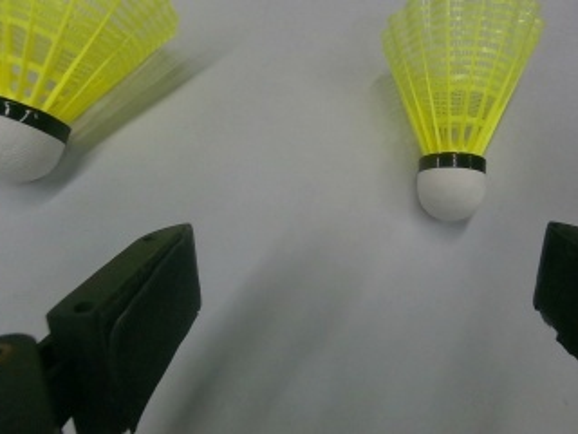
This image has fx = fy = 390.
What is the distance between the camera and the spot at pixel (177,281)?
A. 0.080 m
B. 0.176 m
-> A
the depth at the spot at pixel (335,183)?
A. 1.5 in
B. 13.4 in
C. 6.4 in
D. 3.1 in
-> C
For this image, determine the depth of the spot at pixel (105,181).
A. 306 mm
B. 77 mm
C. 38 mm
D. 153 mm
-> D
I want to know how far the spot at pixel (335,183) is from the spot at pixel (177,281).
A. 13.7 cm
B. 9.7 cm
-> B
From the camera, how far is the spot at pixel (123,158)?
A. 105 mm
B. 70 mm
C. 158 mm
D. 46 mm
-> C
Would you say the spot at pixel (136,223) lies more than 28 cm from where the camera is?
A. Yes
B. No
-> B
